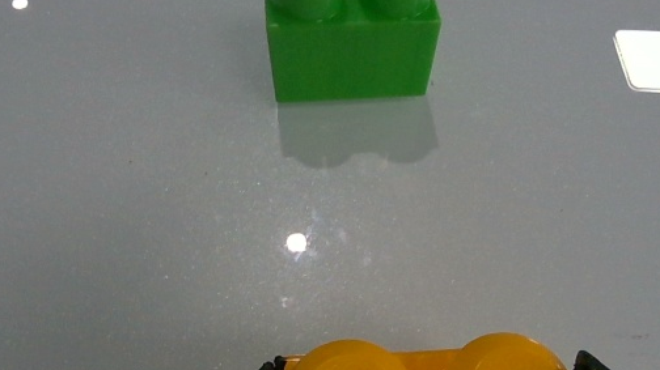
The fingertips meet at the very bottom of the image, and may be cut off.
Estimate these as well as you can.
Q: Estimate the sideways and vertical offset of the green two-stud brick at (355, 22) from the gripper's line of sight. Round it. Tell me briefly.
A: The offset is 0.01 m left and 0.05 m up.
Q: After going 0.2 m forward, am I still short of the green two-stud brick at (355, 22)?
A: no
